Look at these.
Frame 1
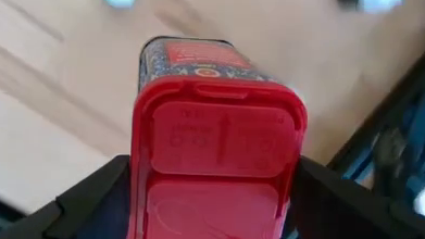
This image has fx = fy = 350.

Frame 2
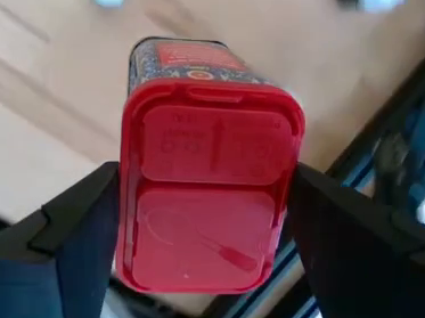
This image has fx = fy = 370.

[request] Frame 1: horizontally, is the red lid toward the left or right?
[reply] left
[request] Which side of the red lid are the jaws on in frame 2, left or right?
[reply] right
